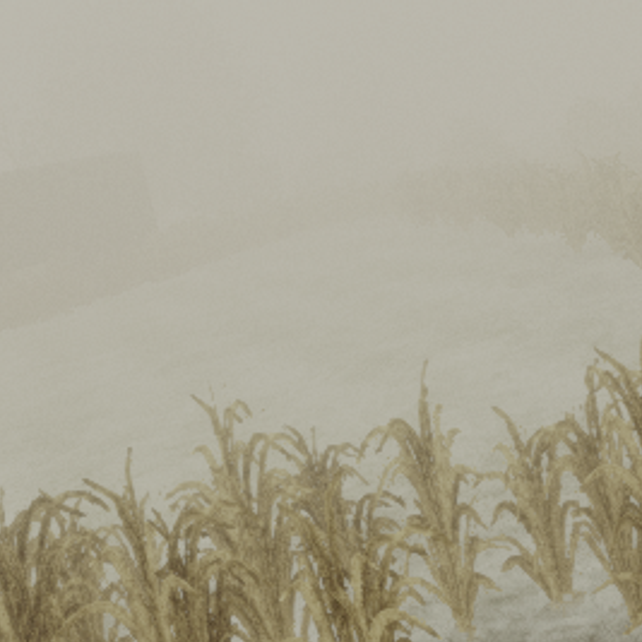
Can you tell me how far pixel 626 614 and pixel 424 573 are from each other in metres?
1.70

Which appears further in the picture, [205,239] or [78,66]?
[78,66]

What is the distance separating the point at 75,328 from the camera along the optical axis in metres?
26.5

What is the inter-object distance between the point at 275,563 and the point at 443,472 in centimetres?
134

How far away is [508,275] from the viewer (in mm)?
17095

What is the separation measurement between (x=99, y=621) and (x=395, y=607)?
8.81 ft

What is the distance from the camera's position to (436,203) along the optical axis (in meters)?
26.6

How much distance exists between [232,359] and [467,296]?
5157 millimetres

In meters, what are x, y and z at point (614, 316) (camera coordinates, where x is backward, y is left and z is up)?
(-12.24, -4.62, 0.15)

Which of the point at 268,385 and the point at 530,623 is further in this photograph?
the point at 268,385

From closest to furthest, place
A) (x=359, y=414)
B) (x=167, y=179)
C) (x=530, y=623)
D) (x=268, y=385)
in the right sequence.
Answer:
1. (x=530, y=623)
2. (x=359, y=414)
3. (x=268, y=385)
4. (x=167, y=179)

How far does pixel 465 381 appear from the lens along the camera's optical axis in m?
11.4

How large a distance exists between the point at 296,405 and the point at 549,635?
24.1 feet

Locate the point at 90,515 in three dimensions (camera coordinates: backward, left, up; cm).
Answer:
(-1026, 288, -232)

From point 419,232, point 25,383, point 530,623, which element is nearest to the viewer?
point 530,623

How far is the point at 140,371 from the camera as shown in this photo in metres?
18.1

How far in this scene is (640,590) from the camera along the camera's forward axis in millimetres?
5260

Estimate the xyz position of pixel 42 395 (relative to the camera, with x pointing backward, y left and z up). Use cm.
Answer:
(-1821, 635, -154)

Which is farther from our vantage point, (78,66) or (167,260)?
(78,66)
